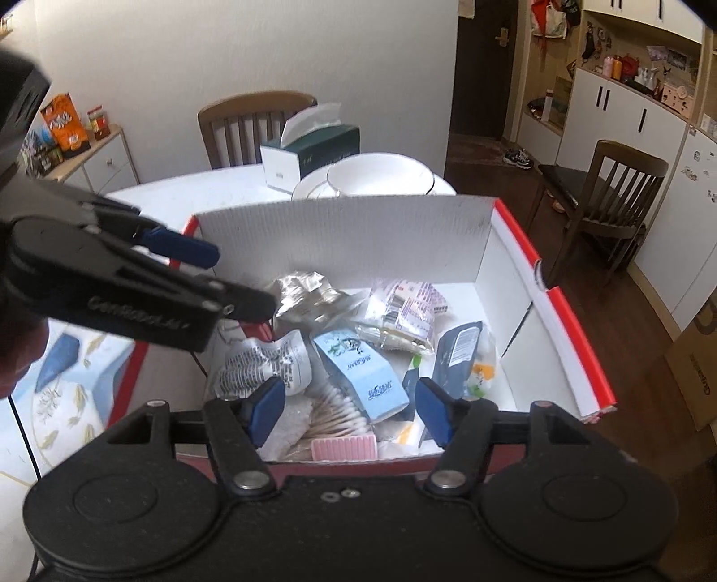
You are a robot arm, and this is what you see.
The spot at (419, 178) sits 35.6 cm from the camera.
The camera sees the spot at (254, 42) at a depth of 82.9 cm.
The distance from the camera to the spot at (524, 81) comes out to 205.0 cm.
